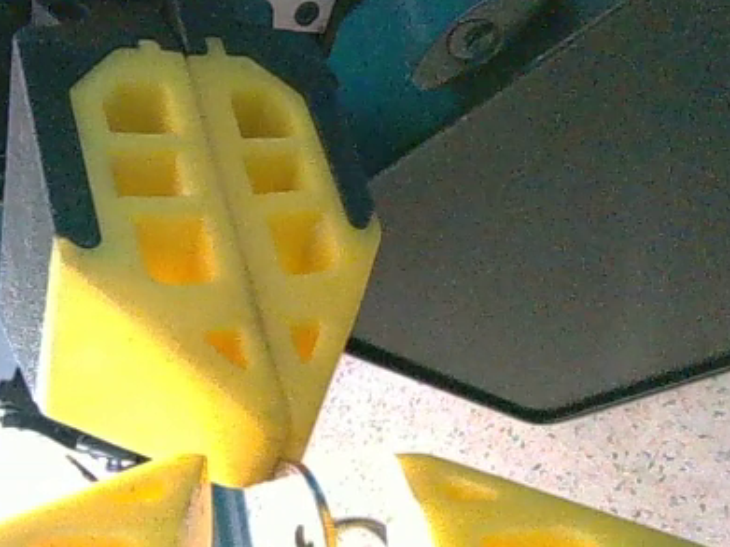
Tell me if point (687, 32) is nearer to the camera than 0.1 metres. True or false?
False
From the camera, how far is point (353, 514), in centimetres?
39.4
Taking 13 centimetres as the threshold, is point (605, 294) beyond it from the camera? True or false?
True
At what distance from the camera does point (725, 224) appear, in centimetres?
19.7
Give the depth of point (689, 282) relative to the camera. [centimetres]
22.3
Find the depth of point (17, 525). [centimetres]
7.1
